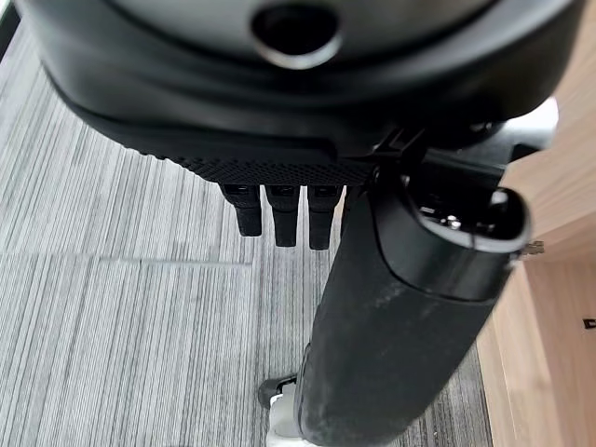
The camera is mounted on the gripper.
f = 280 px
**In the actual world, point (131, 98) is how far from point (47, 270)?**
77.8 centimetres

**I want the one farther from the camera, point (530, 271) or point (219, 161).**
point (530, 271)

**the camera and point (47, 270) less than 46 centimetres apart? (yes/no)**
no

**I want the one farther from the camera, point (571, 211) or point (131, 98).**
point (571, 211)

